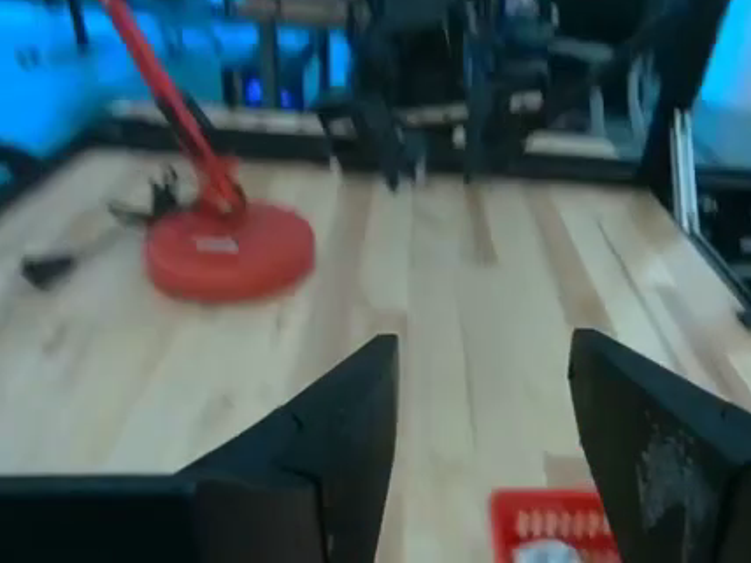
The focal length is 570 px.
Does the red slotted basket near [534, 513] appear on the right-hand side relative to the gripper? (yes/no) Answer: yes
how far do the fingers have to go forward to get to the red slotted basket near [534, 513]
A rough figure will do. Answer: 11 centimetres
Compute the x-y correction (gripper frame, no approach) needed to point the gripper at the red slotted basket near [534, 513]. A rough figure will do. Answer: 3 centimetres to the right, 15 centimetres down
